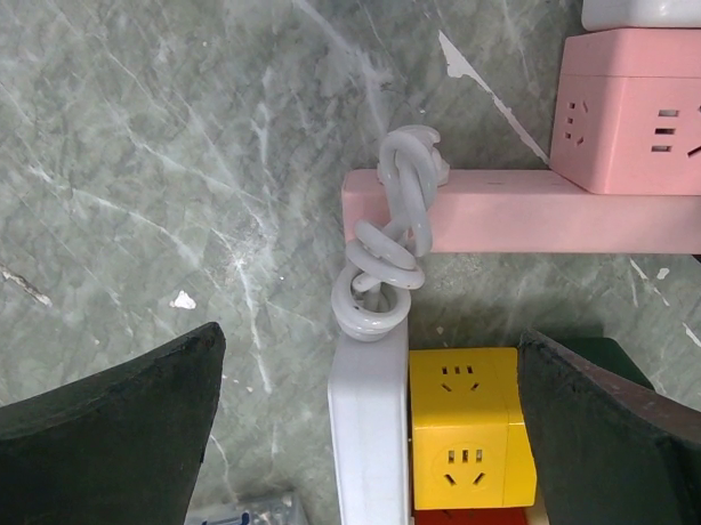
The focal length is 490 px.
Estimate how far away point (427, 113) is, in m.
0.230
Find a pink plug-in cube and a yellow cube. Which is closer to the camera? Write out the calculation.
Pink plug-in cube: pixel (662, 86), depth: about 17.6 cm
Yellow cube: pixel (474, 468), depth: about 22.9 cm
Depths: 17.6 < 22.9
Closer to the camera: pink plug-in cube
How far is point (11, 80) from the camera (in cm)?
20.9
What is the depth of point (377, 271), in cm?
18.5
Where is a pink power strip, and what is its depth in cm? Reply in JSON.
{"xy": [504, 211], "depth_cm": 19.9}
